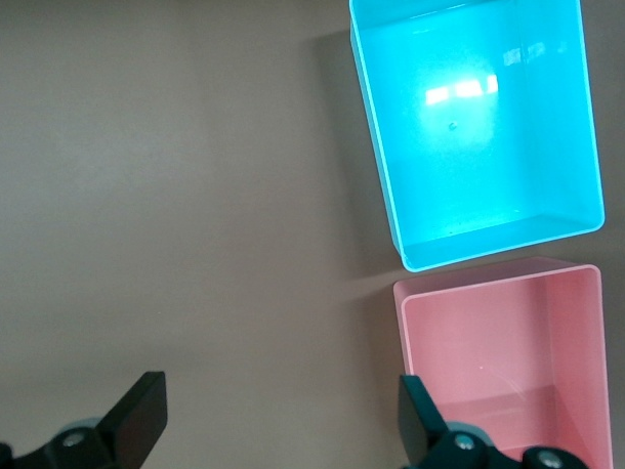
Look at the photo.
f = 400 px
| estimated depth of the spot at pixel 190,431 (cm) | 60.2 |
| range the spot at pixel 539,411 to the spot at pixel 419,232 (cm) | 33.9 |
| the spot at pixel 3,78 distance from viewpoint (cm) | 53.1 |
